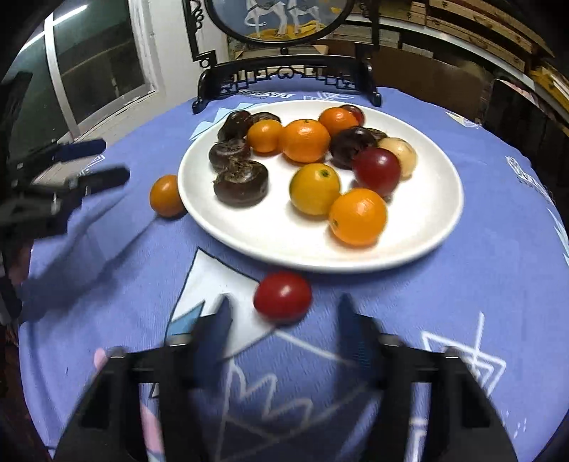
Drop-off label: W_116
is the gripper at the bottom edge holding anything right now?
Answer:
No, its fingers are apart with nothing between them.
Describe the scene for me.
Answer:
A table with a blue patterned cloth holds a white oval dish of mixed round fruit, mostly orange and dark red or brown. Two more pieces sit on the cloth outside the dish, and a round picture in an ornate black frame stands behind it. Dark gripper parts show at the bottom, and another dark gripper or mechanical hand is at the left.
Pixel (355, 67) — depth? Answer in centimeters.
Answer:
34.4
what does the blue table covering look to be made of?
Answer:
Fabric, probably cloth
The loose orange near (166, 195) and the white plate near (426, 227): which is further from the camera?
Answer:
loose orange
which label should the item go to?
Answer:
W_116
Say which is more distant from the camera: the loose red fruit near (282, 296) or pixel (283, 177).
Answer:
pixel (283, 177)
